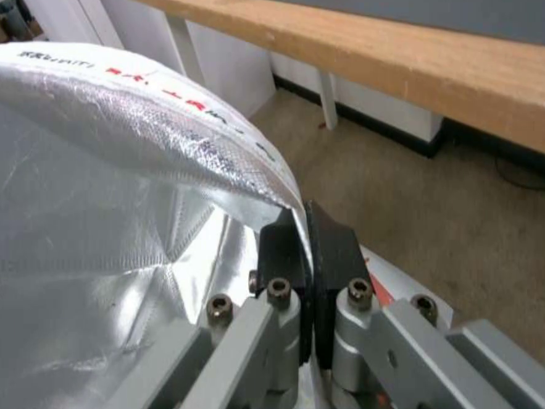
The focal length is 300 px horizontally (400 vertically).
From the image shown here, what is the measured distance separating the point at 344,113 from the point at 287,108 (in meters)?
0.319

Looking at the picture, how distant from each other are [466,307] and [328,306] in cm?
88.1

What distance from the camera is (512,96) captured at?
0.146 meters

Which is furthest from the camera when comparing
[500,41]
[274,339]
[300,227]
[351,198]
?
[351,198]

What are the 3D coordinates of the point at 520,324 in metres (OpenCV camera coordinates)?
(0.622, 0.225, 0.733)

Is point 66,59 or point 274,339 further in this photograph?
point 66,59

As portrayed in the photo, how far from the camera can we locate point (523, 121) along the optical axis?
14.4cm

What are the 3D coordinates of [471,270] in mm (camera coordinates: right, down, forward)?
(570, 141, 840)

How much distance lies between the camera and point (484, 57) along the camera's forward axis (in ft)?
0.551

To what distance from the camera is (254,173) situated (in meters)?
0.123

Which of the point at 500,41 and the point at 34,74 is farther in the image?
the point at 500,41

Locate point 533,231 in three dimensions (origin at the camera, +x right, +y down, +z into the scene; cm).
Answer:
(75.4, 6.0, 84.4)

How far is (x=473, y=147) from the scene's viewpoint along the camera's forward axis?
106.0 cm

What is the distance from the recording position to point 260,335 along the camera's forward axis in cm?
7.6

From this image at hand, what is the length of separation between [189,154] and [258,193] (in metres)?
0.031

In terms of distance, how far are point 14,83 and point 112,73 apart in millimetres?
42

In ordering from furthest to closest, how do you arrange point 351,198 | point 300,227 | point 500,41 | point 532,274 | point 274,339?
1. point 351,198
2. point 532,274
3. point 500,41
4. point 300,227
5. point 274,339

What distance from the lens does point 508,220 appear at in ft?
2.898

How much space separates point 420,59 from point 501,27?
4.8 cm

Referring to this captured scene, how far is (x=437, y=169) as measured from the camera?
106.3cm

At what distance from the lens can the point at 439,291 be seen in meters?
0.837

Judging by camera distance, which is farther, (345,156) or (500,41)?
(345,156)

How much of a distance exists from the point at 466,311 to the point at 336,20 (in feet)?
2.564
